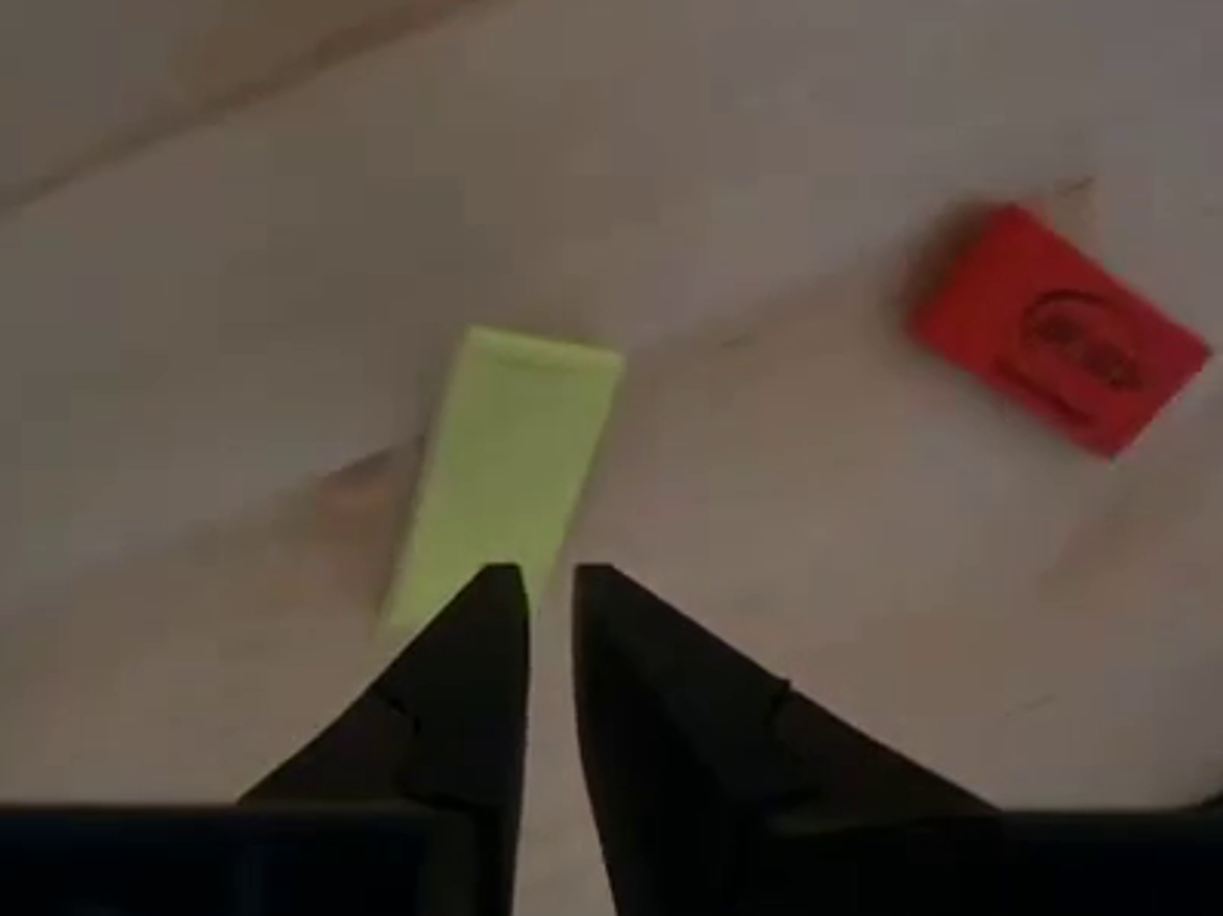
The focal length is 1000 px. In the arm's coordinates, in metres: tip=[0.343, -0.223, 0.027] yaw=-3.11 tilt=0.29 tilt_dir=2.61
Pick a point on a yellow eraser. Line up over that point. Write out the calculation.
Yellow eraser: pixel (505, 471)
Spot straight below the gripper: (483, 463)
Offset right in the image: about 0.003 m
Offset up in the image: about -0.002 m
Image right, in the arm's axes = (cos(yaw), sin(yaw)) = (cos(-3.11), sin(-3.11)) = (-1.000, -0.032)
Image up, in the arm's axes = (-sin(yaw), cos(yaw)) = (0.032, -1.000)
Move = offset right * image right + offset up * image up = 0.003 * (-1.000, -0.032) + (-0.002) * (0.032, -1.000) = (-0.003, 0.002) m
Target = tip + move = (0.343, -0.223) + (-0.003, 0.002) = (0.340, -0.221) m
Distance to move = sqrt((-0.003)^2 + 0.002^2) = 0.004 m
Lined up already (within 0.02 m)? 0.004 < 0.02, so yes
